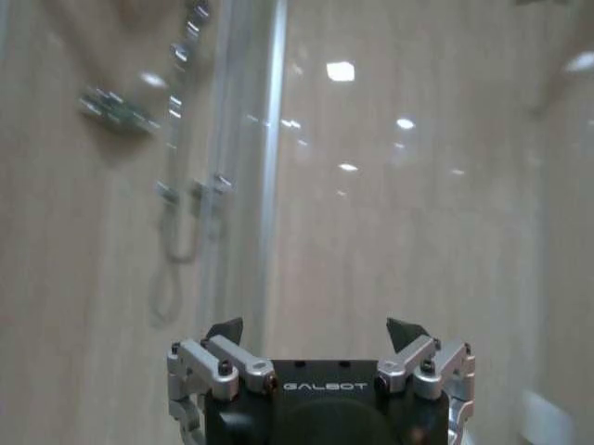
Where along the depth axis is point (344,208), counting from the camera? Answer in a sentence. The camera sees point (344,208) at a depth of 1.35 m.
Say the depth of point (127,181). Answer in a sentence. Along the camera's viewing axis, point (127,181) is 1.55 m out.
What depth does the camera see point (346,164) at? Answer in a sentence. Measured from the camera, point (346,164) is 1.37 m away.
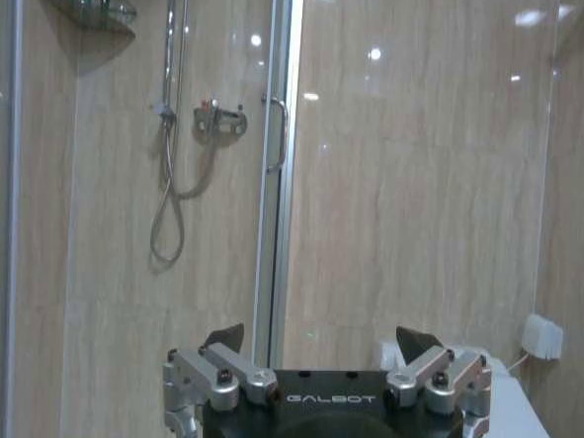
Where along the depth axis is point (323,29), counting from the camera? Answer in a sentence. The camera sees point (323,29) at a depth of 1.35 m.
Say the depth of point (314,115). Answer in a sentence. Along the camera's viewing axis, point (314,115) is 1.35 m out.
What depth does the camera see point (557,60) at? Answer in a sentence. Measured from the camera, point (557,60) is 1.34 m away.
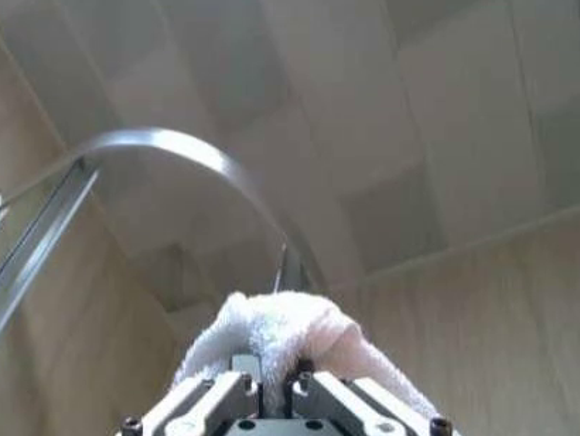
Where along the depth axis is point (99,230), counting from the camera? Answer in a sentence. The camera sees point (99,230) at a depth of 1.75 m.
Say the depth of point (204,129). Answer in a sentence. Along the camera's viewing axis, point (204,129) is 1.55 m out.
What depth does the camera see point (579,333) at? Answer in a sentence. Measured from the camera, point (579,333) is 1.31 m away.
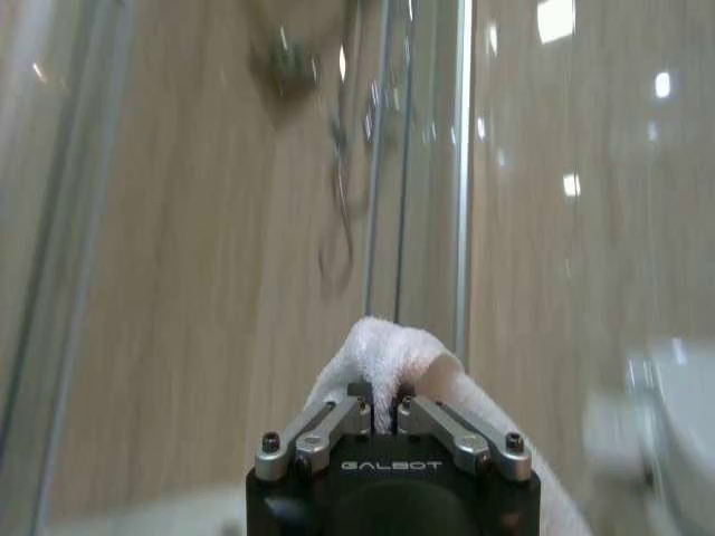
Where along the depth axis is point (74,449), counting from the camera? Answer in a sentence. The camera sees point (74,449) at a depth of 0.83 m.
Say the depth of point (356,270). Answer in a sentence. Along the camera's viewing axis, point (356,270) is 1.21 m out.
What depth does the camera see point (275,280) at? Answer in a sentence. Measured from the camera, point (275,280) is 1.42 m away.
